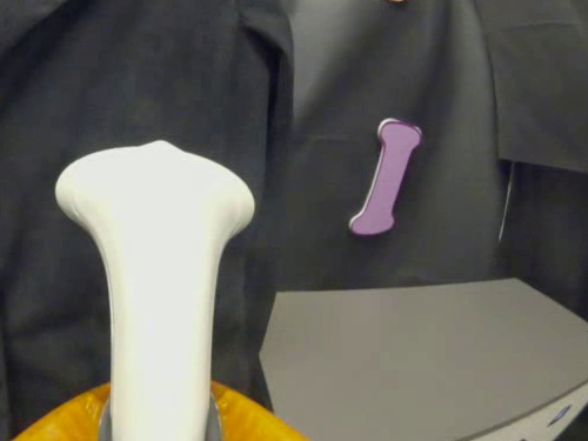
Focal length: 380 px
Which would the camera see as farther away: pixel column 353, row 200 or the grey cabinet at column 438, row 371? Reply in plain English. Answer: Between pixel column 353, row 200 and the grey cabinet at column 438, row 371, the more distant from the lens is pixel column 353, row 200.
What's the depth to the white garment steamer at column 154, row 322? I need it in inches. Reply in plain English. Answer: Along the camera's viewing axis, the white garment steamer at column 154, row 322 is 4.1 inches out.
The white garment steamer at column 154, row 322 to the black jacket at column 12, row 158, how far? I need it in inches. Reply in plain English. Answer: Measured in 3D, the distance from the white garment steamer at column 154, row 322 to the black jacket at column 12, row 158 is 5.0 inches.
Check if pixel column 436, row 348 is closer to camera than pixel column 44, row 26. Answer: no
Tell me the distance from the camera to the black jacket at column 12, row 158. I need it in inches. Reply in plain English. Answer: The estimated depth of the black jacket at column 12, row 158 from the camera is 5.8 inches.
checking depth order, pixel column 365, row 261 or pixel column 29, row 55 nearer the camera? Reply in plain English. Answer: Between pixel column 365, row 261 and pixel column 29, row 55, the one closer to the camera is pixel column 29, row 55.
Checking: how far is pixel column 181, row 327 from my camera right now? I need it in inches. Reply in plain English. Answer: Measured from the camera, pixel column 181, row 327 is 4.3 inches away.
Tell me the distance from the viewpoint to pixel column 80, row 273. I need it in inches. Reply in plain English. Answer: From where the picture was taken, pixel column 80, row 273 is about 6.8 inches away.
